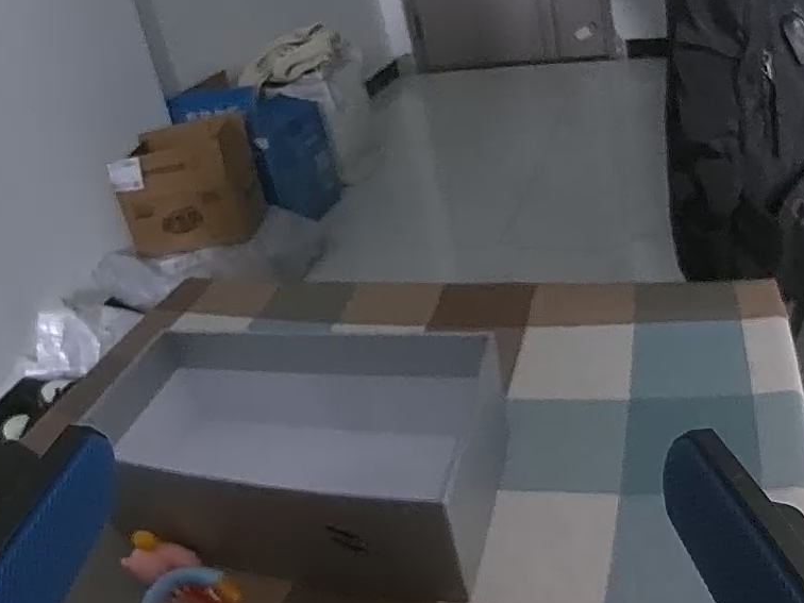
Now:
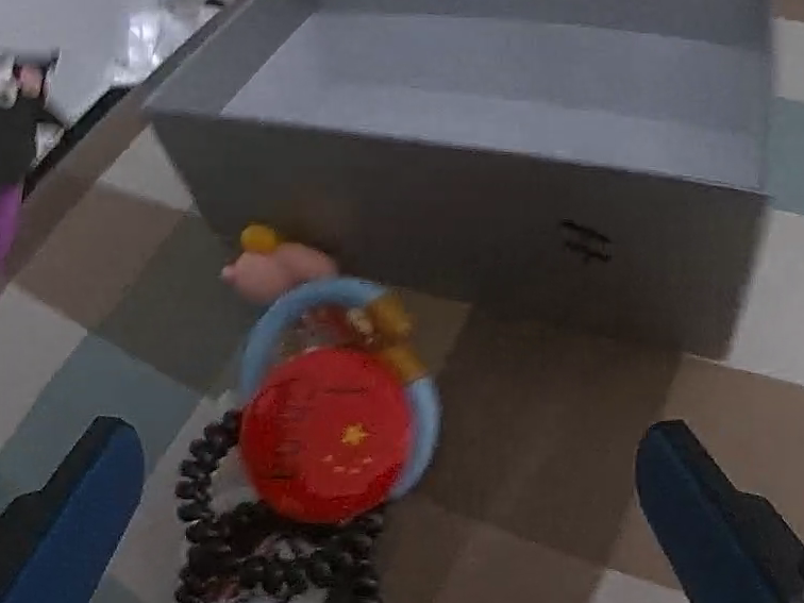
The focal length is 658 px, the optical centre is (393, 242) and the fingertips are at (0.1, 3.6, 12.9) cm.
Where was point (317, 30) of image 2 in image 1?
[181, 382]
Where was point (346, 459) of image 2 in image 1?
out of view
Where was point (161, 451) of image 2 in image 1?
out of view
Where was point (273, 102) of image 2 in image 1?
[150, 445]
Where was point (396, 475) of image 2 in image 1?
out of view
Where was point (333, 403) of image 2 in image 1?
out of view
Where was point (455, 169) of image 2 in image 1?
[258, 500]
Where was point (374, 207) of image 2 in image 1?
[223, 520]
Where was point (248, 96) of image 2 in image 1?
[132, 438]
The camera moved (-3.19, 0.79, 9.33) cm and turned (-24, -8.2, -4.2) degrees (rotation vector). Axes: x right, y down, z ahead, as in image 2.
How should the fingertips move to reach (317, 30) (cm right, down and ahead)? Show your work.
In image 1: (181, 382)
Lens distortion: too large to triangulate
Depth ≈ 25.9 cm
Right of the camera ≈ -3.1 cm
Down from the camera ≈ -8.7 cm
From the fingertips = (right, down, depth) - fingertips = (-3.1, -8.7, 25.9) - (0.1, 3.6, 12.9) = (-3.2, -12.3, 13.0) cm
Would closing now pinch that exact spot? no
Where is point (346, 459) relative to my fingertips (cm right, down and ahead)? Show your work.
In image 1: out of view, so can't triangulate
Depth ≈ 13.9 cm
Right of the camera ≈ -1.0 cm
Down from the camera ≈ 4.8 cm
From the fingertips = (right, down, depth) - fingertips = (-1.0, 4.8, 13.9) - (0.1, 3.6, 12.9) = (-1.1, 1.2, 1.0) cm
Would closing now pinch that exact spot? maybe
